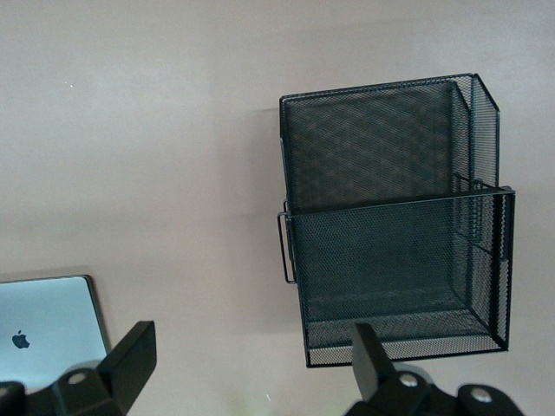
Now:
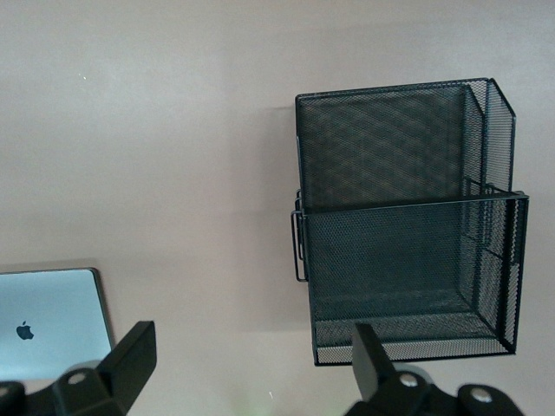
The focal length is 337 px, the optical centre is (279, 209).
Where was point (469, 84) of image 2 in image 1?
[454, 80]
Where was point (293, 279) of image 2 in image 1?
[283, 281]
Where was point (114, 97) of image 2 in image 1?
[101, 104]
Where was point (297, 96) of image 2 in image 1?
[282, 98]
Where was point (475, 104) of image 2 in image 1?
[461, 100]
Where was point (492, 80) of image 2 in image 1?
[477, 75]
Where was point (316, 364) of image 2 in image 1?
[308, 366]
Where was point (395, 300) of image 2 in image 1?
[389, 299]
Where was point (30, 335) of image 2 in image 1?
[26, 344]
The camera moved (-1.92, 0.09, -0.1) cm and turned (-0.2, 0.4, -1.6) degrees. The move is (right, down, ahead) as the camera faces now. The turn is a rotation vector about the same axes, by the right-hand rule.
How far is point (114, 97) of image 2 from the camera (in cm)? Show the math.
Match in image 1: (101, 104)
Lens distortion: small
With the camera's turn undone = (101, 104) rotated by (0.2, -0.4, 1.6) degrees = (101, 97)
Disparity in x = 101 − 114 = -13 px
Pixels from centre = 101 − 279 = -178 px
Depth = (focal length × move right − pixels from centre × move ahead) / disparity = (337 × (-1.92) − (-178) × (-0.1)) / (-13) = (-647.04 − 17.8) / (-13) = -664.84 / (-13) = 51.1 cm
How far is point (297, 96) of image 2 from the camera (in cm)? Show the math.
Match in image 1: (282, 98)
Lens distortion: small
With the camera's turn undone = (282, 98) rotated by (0.2, -0.4, 1.6) degrees = (283, 97)
Disparity in x = 283 − 297 = -14 px
Pixels from centre = 283 − 279 = 4 px
Depth = (focal length × move right − pixels from centre × move ahead) / disparity = (337 × (-1.92) − 4 × (-0.1)) / (-14) = (-647.04 − (-0.4)) / (-14) = -646.64 / (-14) = 46.2 cm
